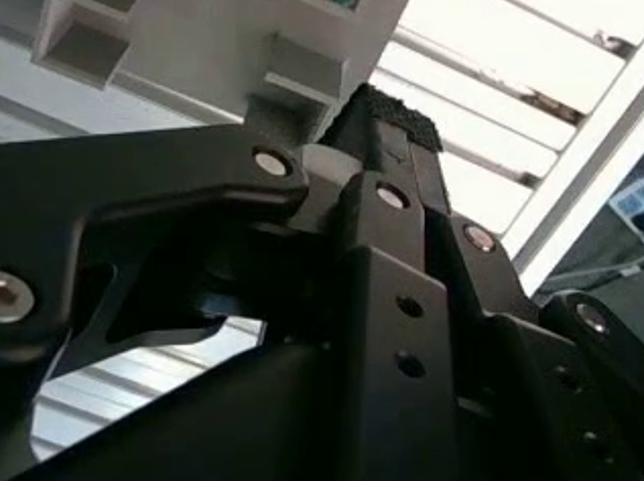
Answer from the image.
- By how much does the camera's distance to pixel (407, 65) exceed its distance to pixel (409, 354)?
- 11.1 in
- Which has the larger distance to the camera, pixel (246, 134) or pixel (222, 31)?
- pixel (222, 31)
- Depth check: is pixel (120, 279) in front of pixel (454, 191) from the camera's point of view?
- yep
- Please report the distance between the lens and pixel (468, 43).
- 14.3 in
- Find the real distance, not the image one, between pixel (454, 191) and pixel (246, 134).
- 12.0 in
